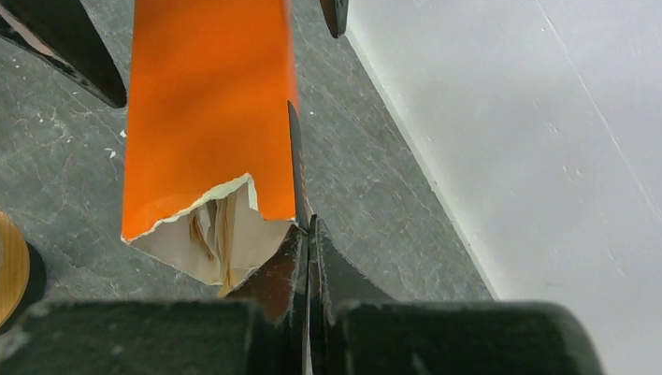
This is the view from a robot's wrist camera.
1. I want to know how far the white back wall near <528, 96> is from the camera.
approx. 18.9 inches
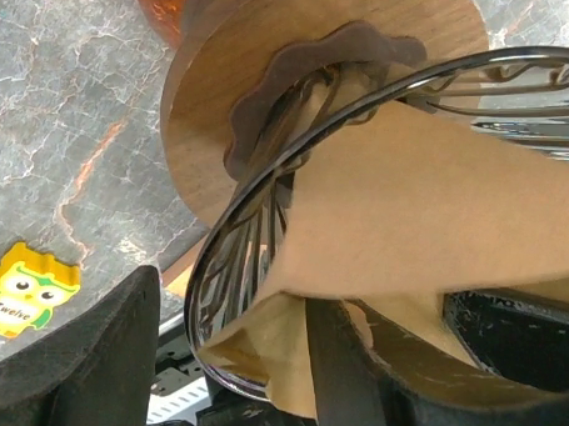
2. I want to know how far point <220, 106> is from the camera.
approx. 5.7 inches
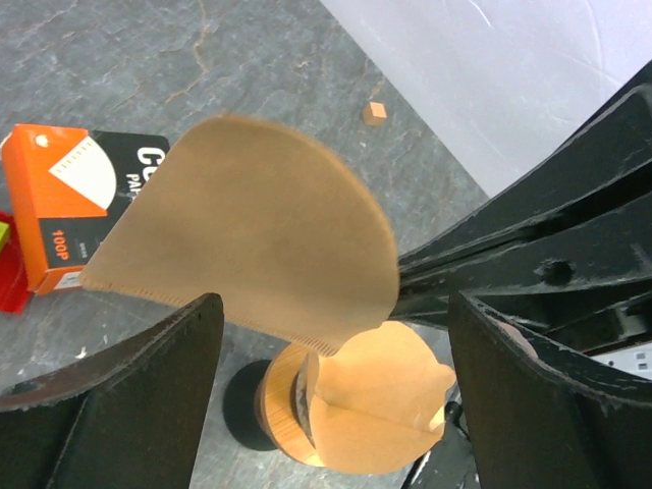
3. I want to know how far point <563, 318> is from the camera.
approx. 6.1 inches
